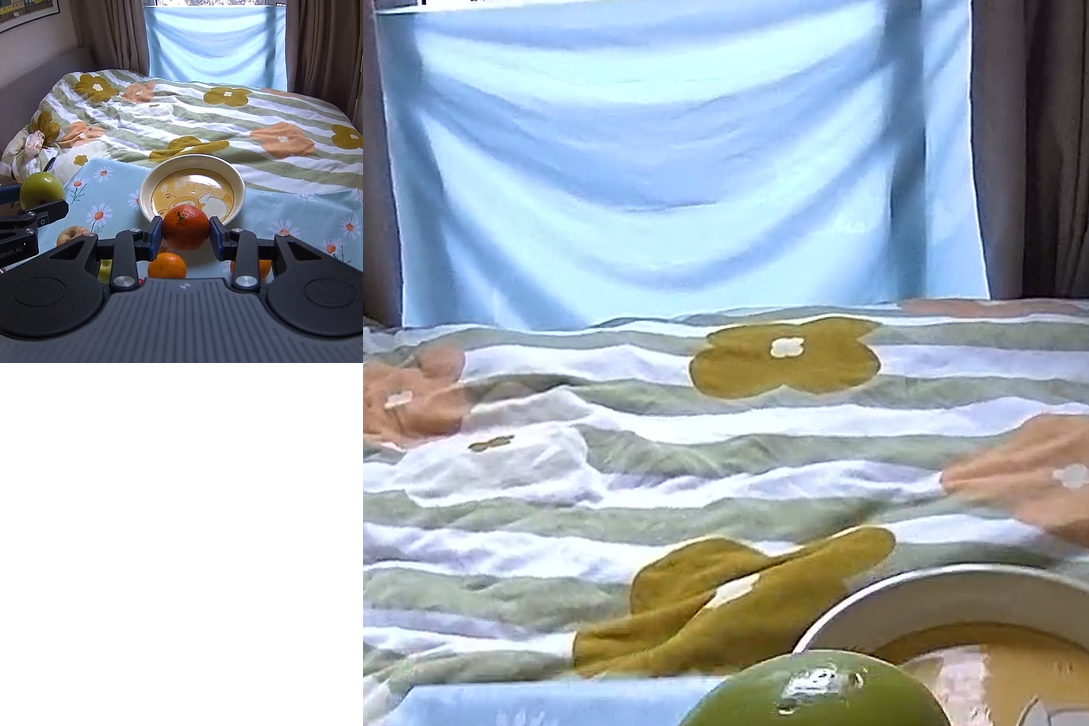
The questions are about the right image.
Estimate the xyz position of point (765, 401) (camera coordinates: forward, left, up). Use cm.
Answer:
(116.7, -5.1, -5.0)

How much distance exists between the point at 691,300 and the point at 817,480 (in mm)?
817

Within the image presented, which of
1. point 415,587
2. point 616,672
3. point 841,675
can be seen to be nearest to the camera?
point 841,675

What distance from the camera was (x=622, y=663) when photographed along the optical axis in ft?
2.363

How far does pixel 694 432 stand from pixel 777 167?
2.434 feet

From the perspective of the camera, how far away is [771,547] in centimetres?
87.8

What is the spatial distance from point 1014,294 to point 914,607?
1273mm

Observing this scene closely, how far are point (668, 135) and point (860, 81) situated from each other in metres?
0.368

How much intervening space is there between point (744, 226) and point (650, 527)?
885mm

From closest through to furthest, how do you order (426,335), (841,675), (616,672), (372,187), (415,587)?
(841,675)
(616,672)
(415,587)
(426,335)
(372,187)

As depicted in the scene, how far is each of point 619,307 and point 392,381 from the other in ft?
1.727

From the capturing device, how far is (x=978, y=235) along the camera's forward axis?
1.670 meters

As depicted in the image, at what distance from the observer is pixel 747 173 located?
65.94 inches

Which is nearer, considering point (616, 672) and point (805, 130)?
point (616, 672)

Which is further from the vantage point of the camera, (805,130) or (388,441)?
(805,130)

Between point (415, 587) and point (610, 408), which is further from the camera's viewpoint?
point (610, 408)

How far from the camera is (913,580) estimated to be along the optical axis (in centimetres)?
45.6

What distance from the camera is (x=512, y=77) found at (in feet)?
5.311

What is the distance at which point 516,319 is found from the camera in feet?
5.827

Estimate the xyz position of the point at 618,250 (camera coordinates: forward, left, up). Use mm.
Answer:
(1725, 211, 225)

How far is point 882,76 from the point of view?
1.603 metres

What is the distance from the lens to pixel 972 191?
164.4cm

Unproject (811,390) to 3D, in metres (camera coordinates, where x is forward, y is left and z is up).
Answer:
(1.175, -0.113, -0.036)
